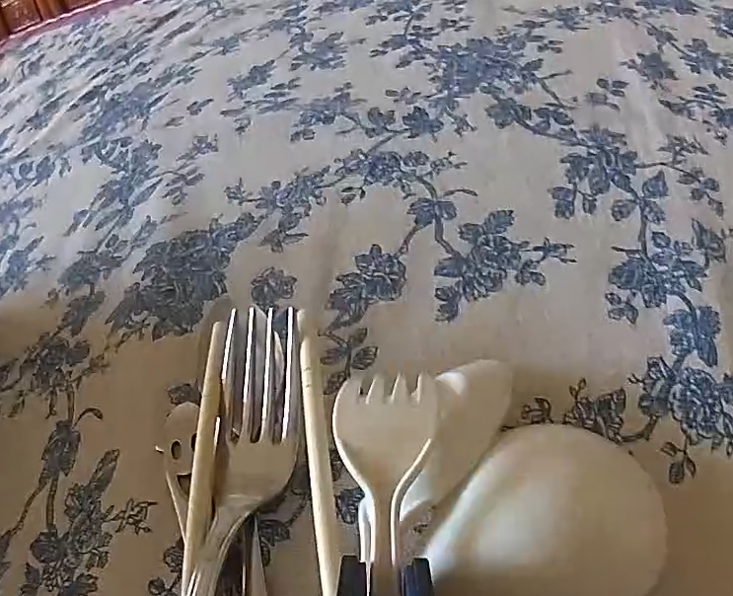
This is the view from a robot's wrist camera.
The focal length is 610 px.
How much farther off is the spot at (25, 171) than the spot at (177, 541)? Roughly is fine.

19 centimetres

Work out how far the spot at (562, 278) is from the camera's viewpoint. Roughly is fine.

20 centimetres

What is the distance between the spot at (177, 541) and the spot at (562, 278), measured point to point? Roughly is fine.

15 centimetres

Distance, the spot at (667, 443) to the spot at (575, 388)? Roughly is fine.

3 centimetres

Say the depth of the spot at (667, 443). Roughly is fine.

15 centimetres

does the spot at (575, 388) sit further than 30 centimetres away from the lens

No

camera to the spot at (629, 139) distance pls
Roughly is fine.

25 centimetres

